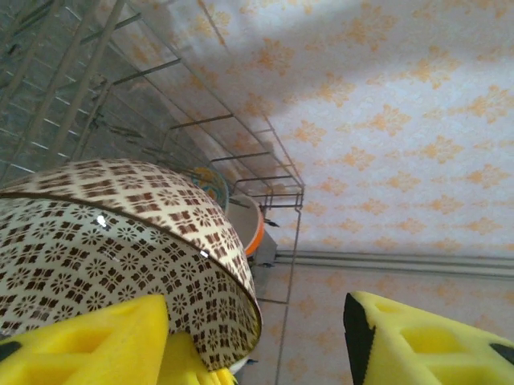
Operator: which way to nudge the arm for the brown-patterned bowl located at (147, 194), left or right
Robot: left
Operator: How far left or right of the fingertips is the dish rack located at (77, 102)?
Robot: 3.8 in left
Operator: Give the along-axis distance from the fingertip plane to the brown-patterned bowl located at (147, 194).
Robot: approx. 0.7 in
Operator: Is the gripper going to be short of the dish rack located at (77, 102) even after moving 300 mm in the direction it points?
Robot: no
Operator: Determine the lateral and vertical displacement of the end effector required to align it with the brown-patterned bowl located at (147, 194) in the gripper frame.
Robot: 1.3 in left / 1.2 in up
